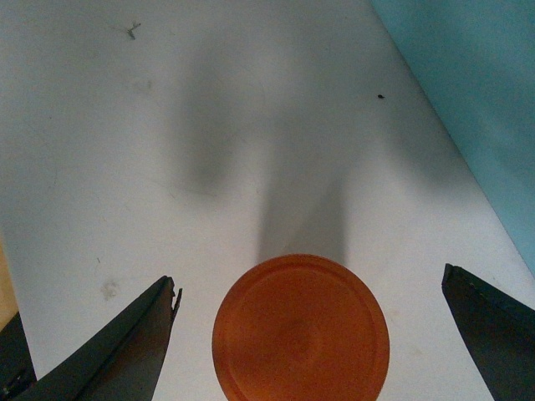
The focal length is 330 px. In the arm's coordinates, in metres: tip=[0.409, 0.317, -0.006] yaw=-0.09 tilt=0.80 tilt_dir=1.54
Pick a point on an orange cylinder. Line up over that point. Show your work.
Orange cylinder: pixel (302, 331)
Where the gripper would land: (294, 279)
Offset right in the image ≈ 0.002 m
Offset up in the image ≈ -0.014 m
Image right, in the arm's axes = (cos(yaw), sin(yaw)) = (cos(-0.09), sin(-0.09)) = (0.996, -0.090)
Image up, in the arm's axes = (-sin(yaw), cos(yaw)) = (0.090, 0.996)
Move = offset right × image right + offset up × image up = 0.002 × (0.996, -0.090) + (-0.014) × (0.090, 0.996) = (0.001, -0.014) m
Goal = tip + move = (0.409, 0.317) + (0.001, -0.014) = (0.410, 0.303) m
Length of the move = √(0.001² + (-0.014)²) = 0.014 m
Lined up before moving (within 0.02 m)? 0.014 < 0.02, so yes
